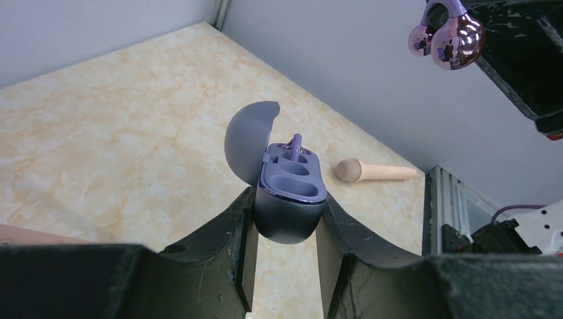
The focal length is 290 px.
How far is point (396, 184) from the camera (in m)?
0.660
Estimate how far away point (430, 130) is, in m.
0.748
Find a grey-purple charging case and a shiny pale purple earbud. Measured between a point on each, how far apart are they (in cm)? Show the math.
Grey-purple charging case: at (286, 179), depth ~ 11.4 cm
Shiny pale purple earbud: at (454, 43), depth ~ 10.0 cm
Difference in the image plane ~ 7.7 cm
Depth difference = 11.4 - 10.0 = 1.4 cm
Straight-line distance = sqrt(difference in the image plane**2 + depth difference**2) = sqrt(7.7**2 + 1.4**2) = 7.8 cm
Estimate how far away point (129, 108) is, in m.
0.469
